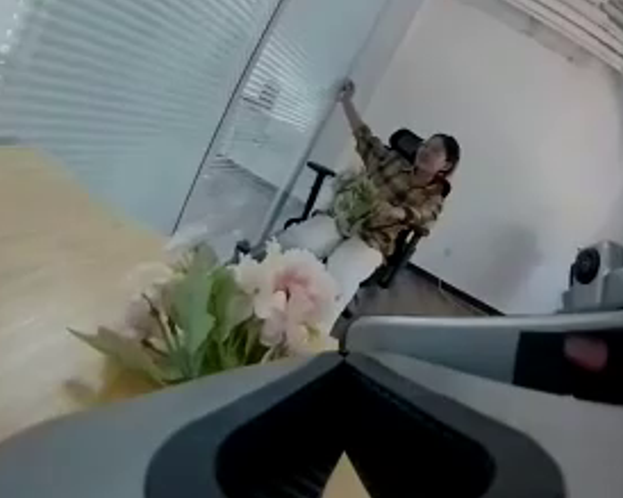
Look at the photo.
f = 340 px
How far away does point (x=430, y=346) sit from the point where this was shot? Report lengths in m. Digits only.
0.11
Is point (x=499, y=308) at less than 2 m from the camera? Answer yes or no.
No.
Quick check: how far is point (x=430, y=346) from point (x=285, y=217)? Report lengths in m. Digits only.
2.04
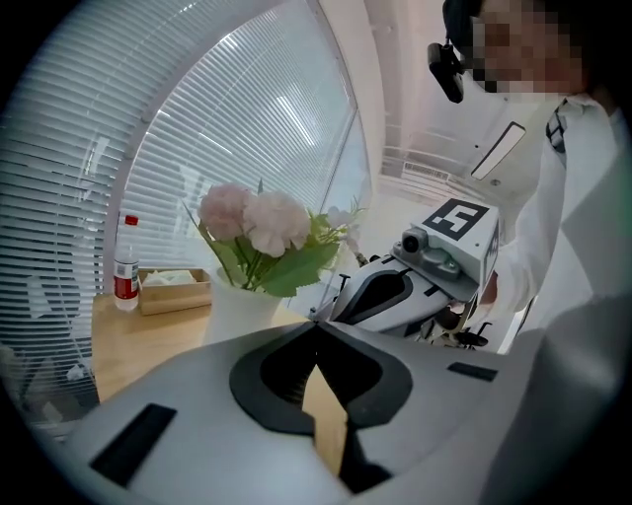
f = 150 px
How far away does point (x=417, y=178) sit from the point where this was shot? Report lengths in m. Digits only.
2.42
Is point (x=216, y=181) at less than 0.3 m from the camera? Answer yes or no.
No.
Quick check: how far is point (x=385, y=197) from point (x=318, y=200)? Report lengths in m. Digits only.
2.74
